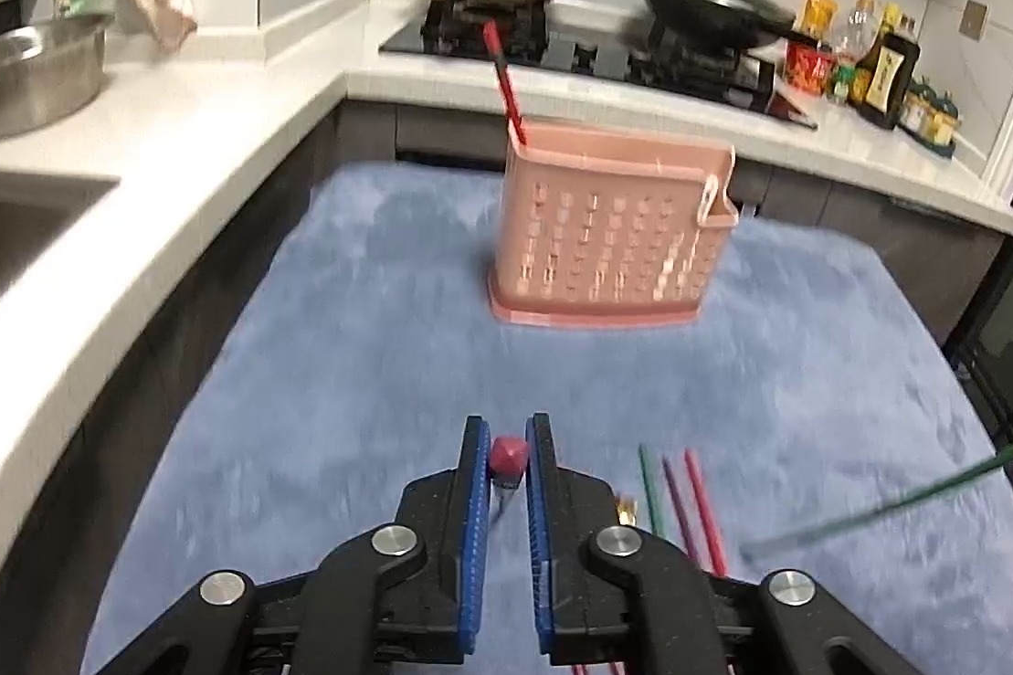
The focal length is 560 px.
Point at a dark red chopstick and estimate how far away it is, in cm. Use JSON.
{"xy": [492, 32], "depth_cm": 37.8}
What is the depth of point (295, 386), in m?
0.370
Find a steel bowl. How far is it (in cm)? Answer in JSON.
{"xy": [46, 89], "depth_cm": 49.8}
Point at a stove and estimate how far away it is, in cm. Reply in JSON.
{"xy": [548, 52], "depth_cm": 94.0}
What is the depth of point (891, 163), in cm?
82.5
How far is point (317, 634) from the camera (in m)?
0.053
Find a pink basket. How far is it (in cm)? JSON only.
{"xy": [614, 222], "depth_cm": 39.9}
